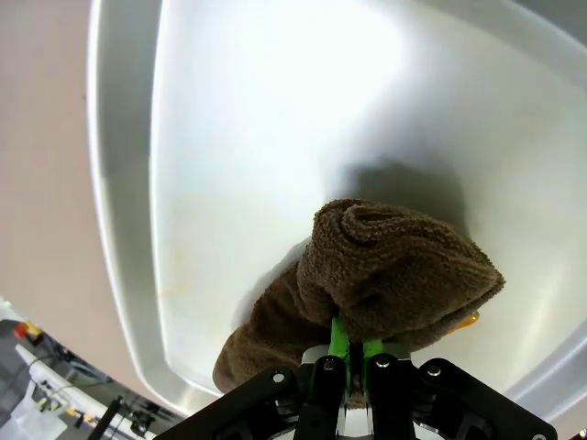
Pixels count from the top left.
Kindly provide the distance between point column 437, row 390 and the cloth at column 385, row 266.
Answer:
4.3 centimetres
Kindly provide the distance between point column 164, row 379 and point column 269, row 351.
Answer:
16.5 centimetres
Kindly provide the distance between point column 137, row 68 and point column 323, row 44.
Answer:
7.6 centimetres
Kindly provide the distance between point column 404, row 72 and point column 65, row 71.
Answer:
16.4 centimetres
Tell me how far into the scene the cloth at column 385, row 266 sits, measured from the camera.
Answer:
10.7 centimetres
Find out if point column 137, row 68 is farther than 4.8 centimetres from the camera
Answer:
Yes
